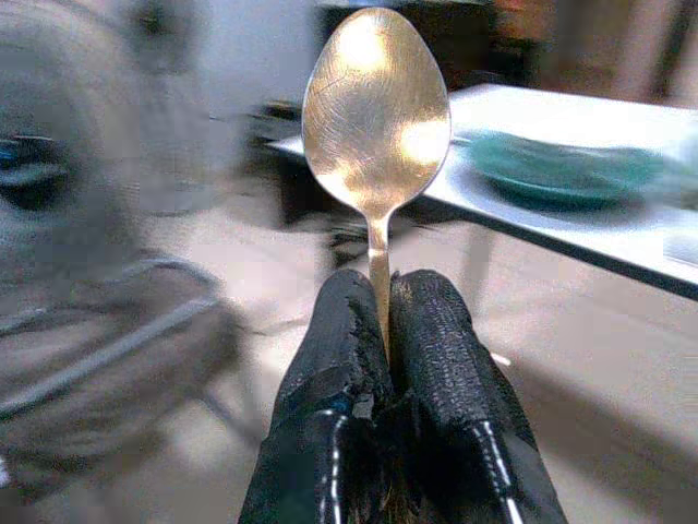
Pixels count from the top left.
How far does the camera sit from the spot at (620, 224)? Use cm.
Roughly 42.5 centimeters
Of the spot at (447, 330) and the spot at (531, 241), which lies nearer to the camera?
The spot at (447, 330)
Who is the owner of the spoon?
The owner of the spoon cannot be determined from the photo.
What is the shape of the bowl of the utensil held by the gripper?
The bowl of the utensil is oval, resembling an egg in outline.
What depth does the camera see the spot at (340, 190) at? Use cm.
Roughly 12.1 centimeters
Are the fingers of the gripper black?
Yes, the fingers of the gripper are black.
Is the gold spoon located at (375, 115) nearer than 27 centimeters to the camera or not? Write 1 for yes and 0 for no.
1
